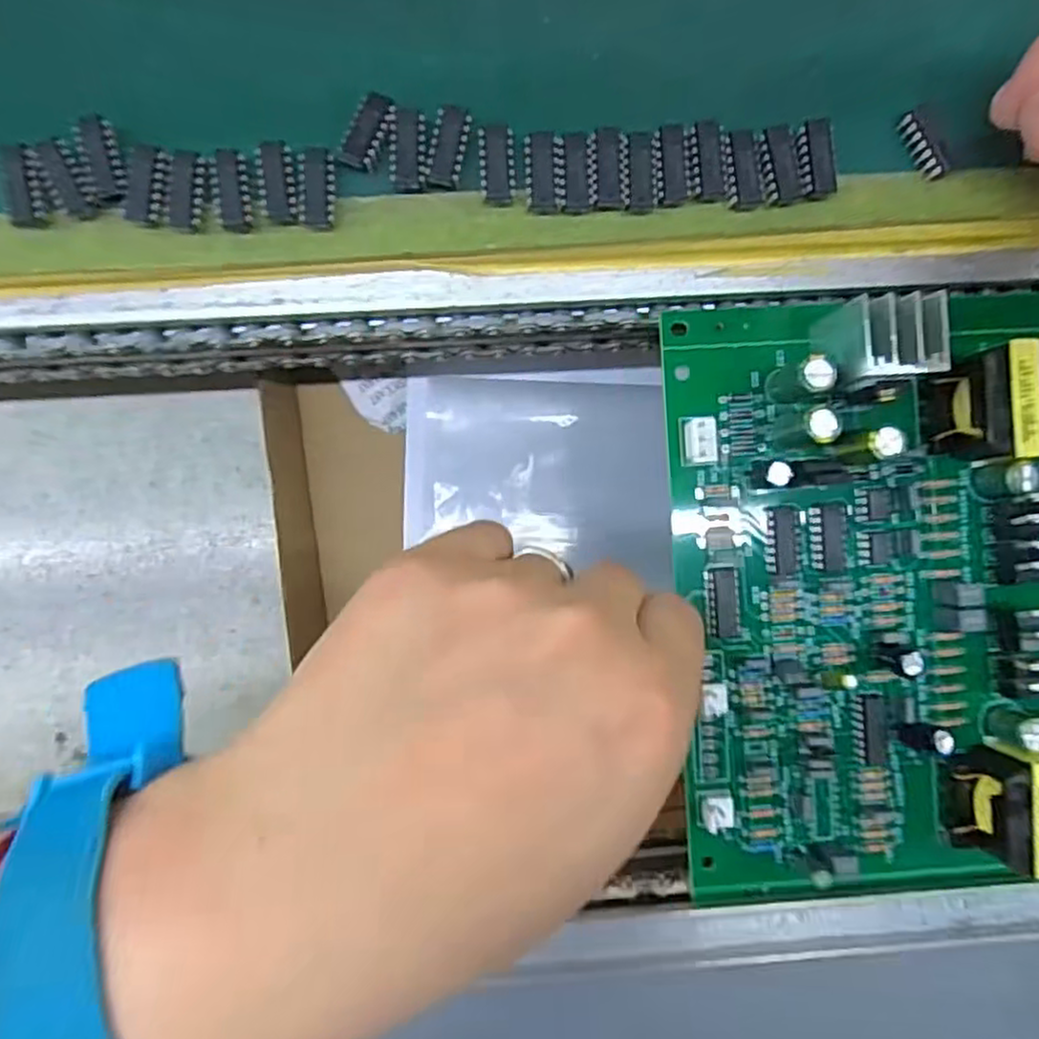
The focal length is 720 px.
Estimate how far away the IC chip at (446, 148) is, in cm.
17.7
